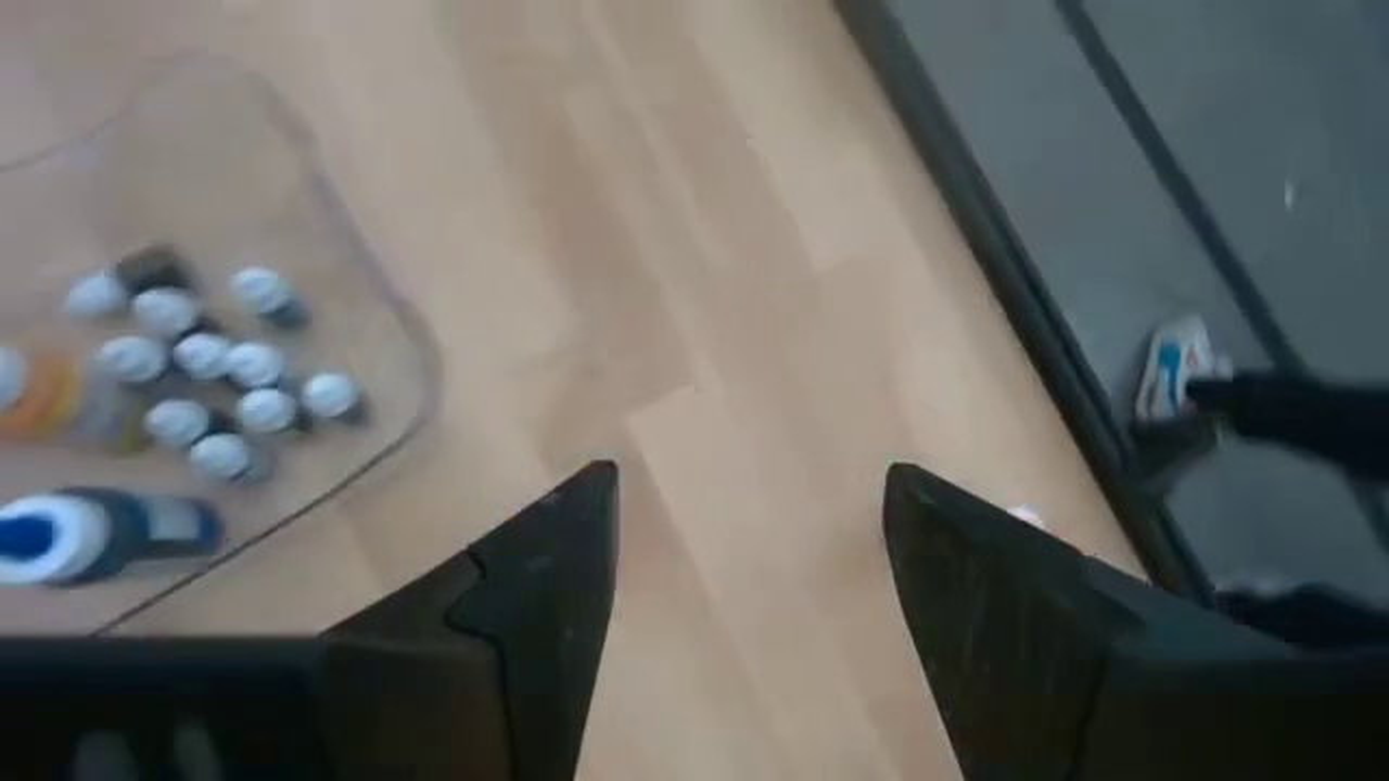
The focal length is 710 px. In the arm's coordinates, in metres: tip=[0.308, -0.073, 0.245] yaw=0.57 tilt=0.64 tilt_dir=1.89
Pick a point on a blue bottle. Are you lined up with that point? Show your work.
Blue bottle: pixel (79, 532)
Going straight down, the gripper lands at: (626, 556)
Offset right in the image ≈ -0.177 m
Offset up in the image ≈ 0.003 m
Image right, in the arm's axes = (cos(yaw), sin(yaw)) = (cos(0.57), sin(0.57)) = (0.842, 0.540)
Image up, in the arm's axes = (-sin(yaw), cos(yaw)) = (-0.540, 0.842)
Move = offset right · image right + offset up · image up = -0.177 · (0.842, 0.540) + 0.003 · (-0.540, 0.842) = (-0.151, -0.093) m
New position = tip + move = (0.308, -0.073) + (-0.151, -0.093) = (0.157, -0.166) m
Length of the move = √((-0.151)² + (-0.093)²) = 0.177 m
Lined up (within 0.02 m)? 0.177 ≥ 0.02, so no
